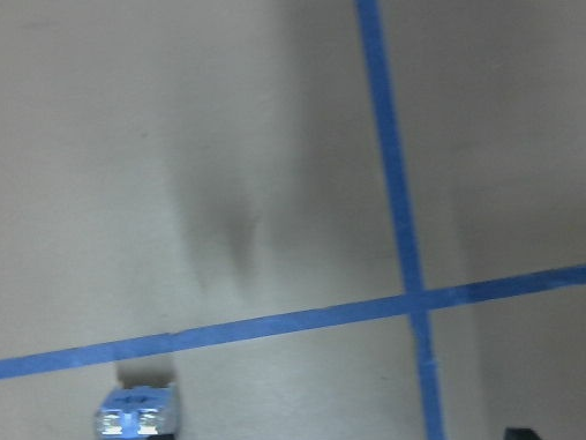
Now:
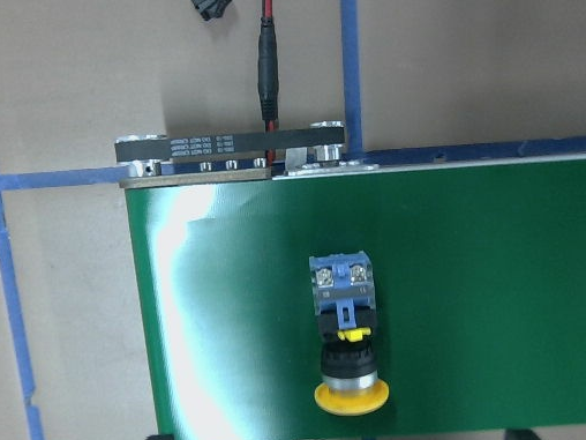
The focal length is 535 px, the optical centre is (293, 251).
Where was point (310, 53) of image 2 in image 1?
out of view
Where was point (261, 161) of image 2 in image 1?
out of view
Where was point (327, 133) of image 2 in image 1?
out of view
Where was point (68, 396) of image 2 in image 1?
out of view
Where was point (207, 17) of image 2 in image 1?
out of view
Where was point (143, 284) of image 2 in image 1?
out of view
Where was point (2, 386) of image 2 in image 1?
out of view
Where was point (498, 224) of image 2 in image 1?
out of view
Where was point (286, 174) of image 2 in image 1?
out of view
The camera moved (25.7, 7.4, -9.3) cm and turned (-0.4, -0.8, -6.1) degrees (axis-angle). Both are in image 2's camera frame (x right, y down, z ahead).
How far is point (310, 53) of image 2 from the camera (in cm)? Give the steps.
Same point in image 1: out of view, so can't triangulate
Depth ≈ 33.0 cm
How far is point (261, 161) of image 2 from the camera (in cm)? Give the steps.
Same point in image 1: out of view, so can't triangulate
Depth ≈ 28.2 cm
